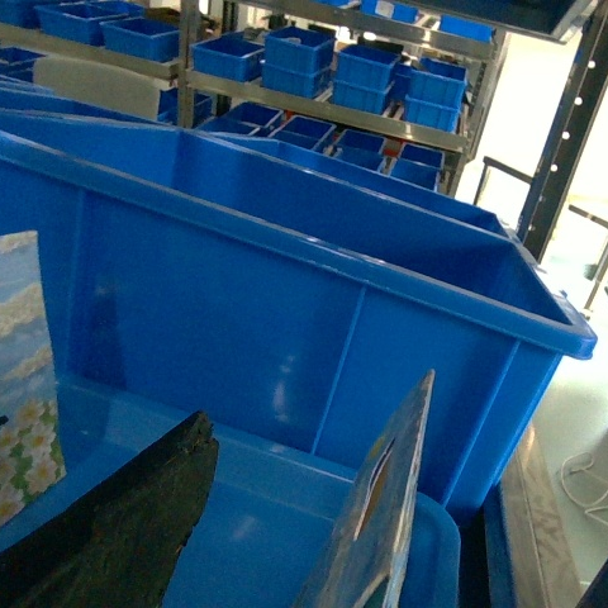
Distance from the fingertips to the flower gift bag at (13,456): 27.3 centimetres.
